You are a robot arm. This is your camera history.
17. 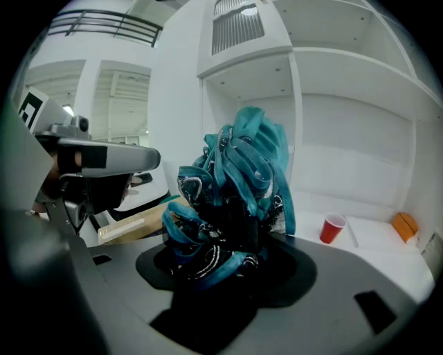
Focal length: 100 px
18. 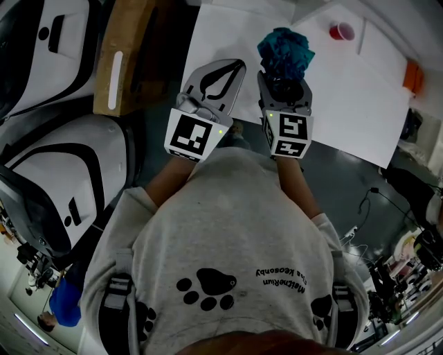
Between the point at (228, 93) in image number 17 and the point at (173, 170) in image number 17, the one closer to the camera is the point at (228, 93) in image number 17.
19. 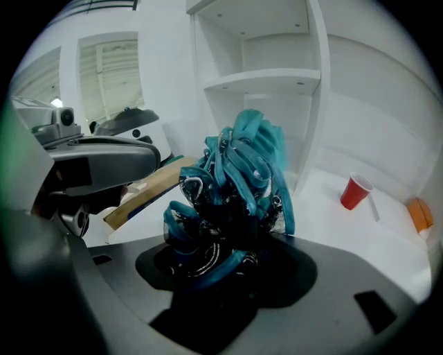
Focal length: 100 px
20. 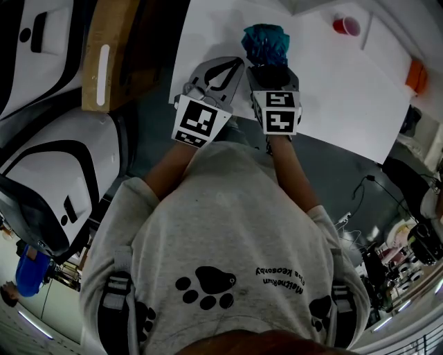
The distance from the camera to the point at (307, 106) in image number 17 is 12.6 inches.
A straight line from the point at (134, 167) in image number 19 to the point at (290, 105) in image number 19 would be 18.9 inches long.
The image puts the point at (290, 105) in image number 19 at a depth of 12.0 inches.
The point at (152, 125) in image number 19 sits 24.6 inches from the camera.
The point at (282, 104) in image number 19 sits 12.6 inches from the camera.
